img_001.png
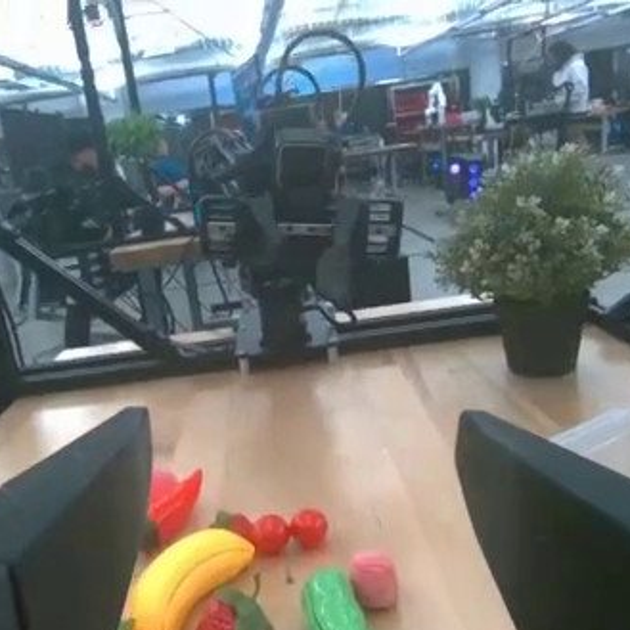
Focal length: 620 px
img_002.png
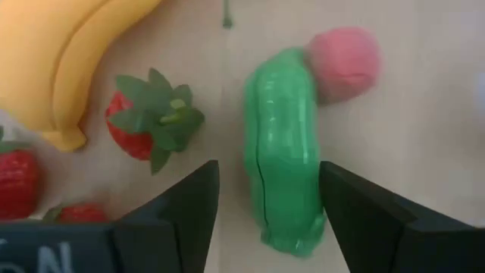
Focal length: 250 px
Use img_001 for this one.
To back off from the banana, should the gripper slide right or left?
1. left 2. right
2. right
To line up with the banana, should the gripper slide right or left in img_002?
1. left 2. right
1. left
